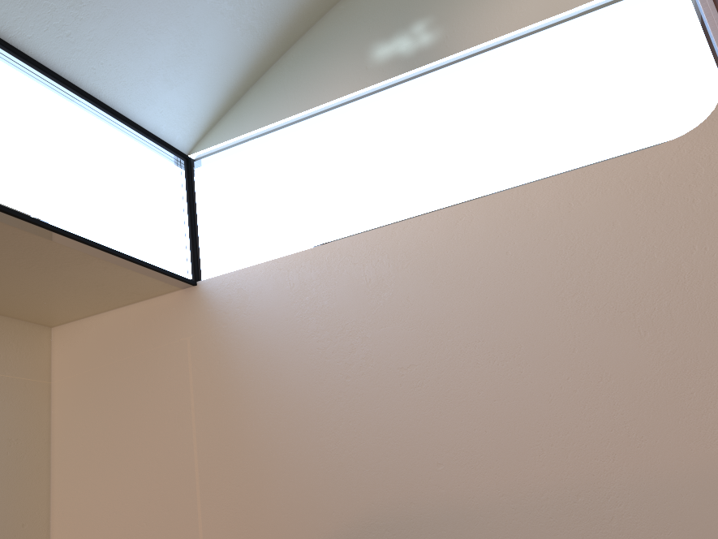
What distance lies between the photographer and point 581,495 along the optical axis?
6.76 ft

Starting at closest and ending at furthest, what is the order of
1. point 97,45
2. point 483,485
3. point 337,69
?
1. point 483,485
2. point 97,45
3. point 337,69

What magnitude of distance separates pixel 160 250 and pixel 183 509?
3.28 feet

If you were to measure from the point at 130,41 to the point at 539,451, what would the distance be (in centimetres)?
201

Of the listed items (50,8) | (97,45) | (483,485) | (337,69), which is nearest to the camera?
(483,485)

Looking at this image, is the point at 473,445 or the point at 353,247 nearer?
the point at 473,445

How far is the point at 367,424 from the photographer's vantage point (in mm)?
2407

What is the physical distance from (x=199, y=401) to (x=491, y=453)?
1150mm

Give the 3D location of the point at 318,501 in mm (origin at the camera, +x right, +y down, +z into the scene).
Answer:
(-138, 789, 2405)

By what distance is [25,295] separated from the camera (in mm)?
2782

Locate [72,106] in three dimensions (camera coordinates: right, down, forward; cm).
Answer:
(-105, -59, 265)

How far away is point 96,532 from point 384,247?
1598 mm

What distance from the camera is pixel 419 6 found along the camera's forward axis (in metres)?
2.91

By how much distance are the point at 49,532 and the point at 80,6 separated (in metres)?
2.03

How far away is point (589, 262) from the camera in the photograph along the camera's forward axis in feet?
7.39

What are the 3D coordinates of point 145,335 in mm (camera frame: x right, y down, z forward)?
(-881, 273, 2945)

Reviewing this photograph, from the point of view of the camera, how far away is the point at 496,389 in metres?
2.25

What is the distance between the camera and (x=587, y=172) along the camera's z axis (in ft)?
7.73

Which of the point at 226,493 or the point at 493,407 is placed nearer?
the point at 493,407

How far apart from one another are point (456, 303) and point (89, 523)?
1.71 m

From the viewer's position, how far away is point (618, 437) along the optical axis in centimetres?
206

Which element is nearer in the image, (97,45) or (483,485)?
(483,485)

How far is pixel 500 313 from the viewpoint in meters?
2.32
